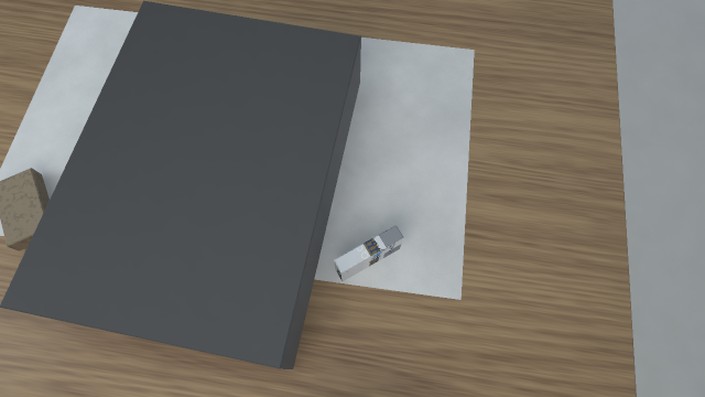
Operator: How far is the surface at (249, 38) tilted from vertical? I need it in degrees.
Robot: 90
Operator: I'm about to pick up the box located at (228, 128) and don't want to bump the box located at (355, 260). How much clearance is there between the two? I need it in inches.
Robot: 0.6
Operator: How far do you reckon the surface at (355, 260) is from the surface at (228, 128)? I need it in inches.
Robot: 5.4
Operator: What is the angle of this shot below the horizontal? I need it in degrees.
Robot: 69
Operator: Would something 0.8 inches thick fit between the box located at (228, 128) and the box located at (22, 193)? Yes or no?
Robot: Yes.
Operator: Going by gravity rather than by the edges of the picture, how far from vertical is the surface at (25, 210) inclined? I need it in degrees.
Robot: 90
